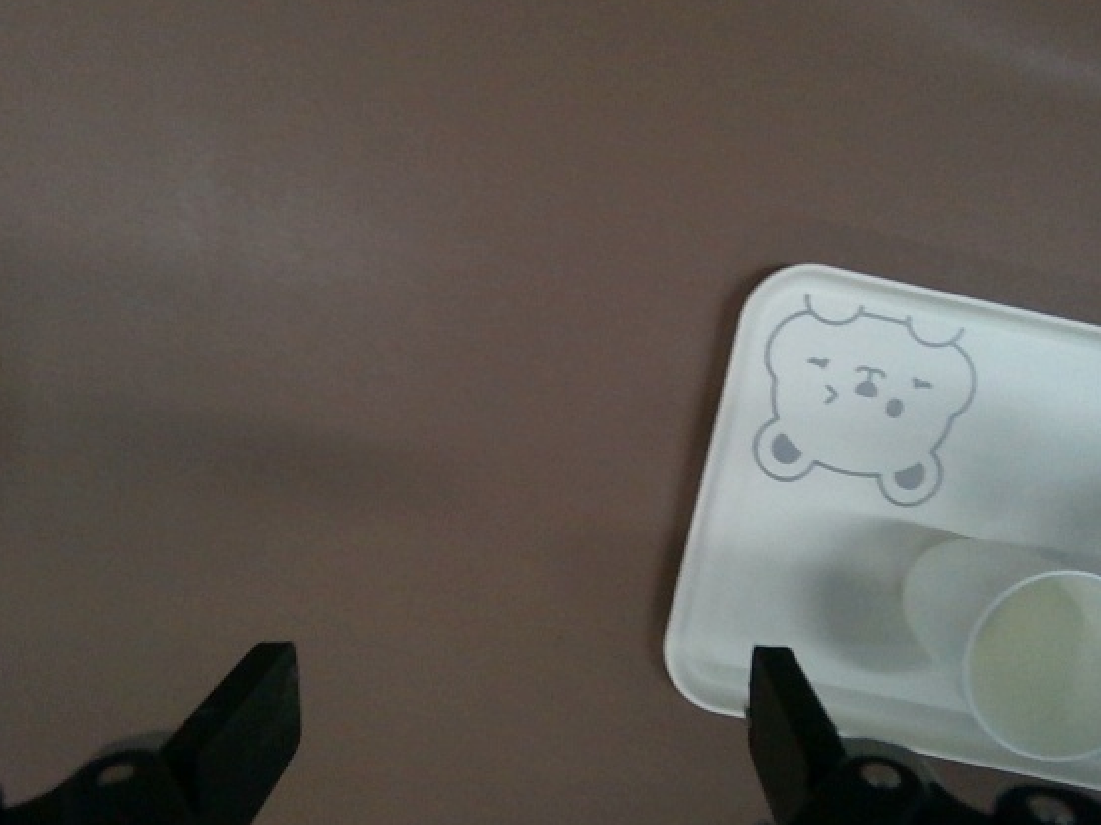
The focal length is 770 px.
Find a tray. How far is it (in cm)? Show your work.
Pixel: (1038, 431)
Opposite edges: (926, 752), (1017, 309)
Apparent size = √((1017 - 926)² + (752 - 309)²) = 452 px
Real size ≈ 22.3 cm
Depth = focal length × real size / apparent size = 770 × 22.3 / 452 = 38.0 cm
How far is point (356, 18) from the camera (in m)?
0.360
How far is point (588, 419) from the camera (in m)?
0.375
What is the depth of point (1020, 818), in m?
0.095
